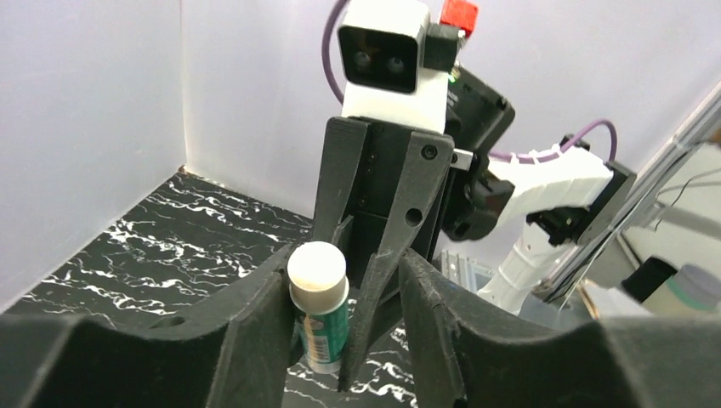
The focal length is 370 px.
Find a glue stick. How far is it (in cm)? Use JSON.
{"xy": [316, 263], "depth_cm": 11.2}
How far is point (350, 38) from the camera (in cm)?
18.2
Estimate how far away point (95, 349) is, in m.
0.038
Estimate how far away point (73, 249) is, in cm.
65.8
